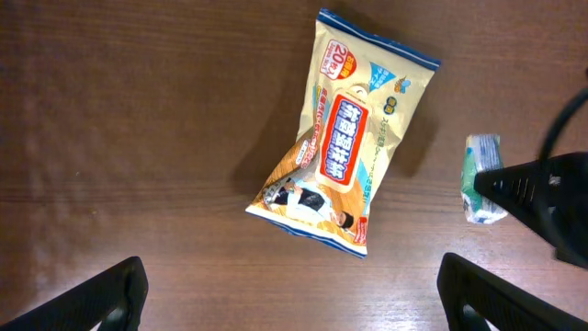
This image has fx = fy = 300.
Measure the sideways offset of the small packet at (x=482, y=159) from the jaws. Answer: Right 0.167 metres.
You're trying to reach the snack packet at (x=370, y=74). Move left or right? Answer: Right.
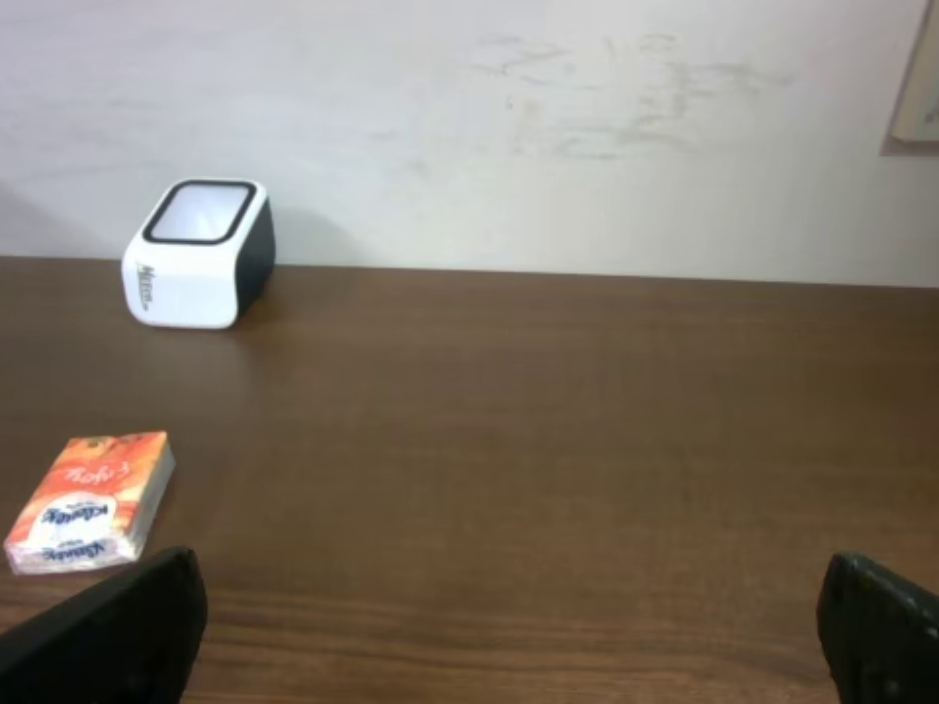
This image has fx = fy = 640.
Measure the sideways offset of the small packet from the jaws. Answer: Left 0.195 metres.
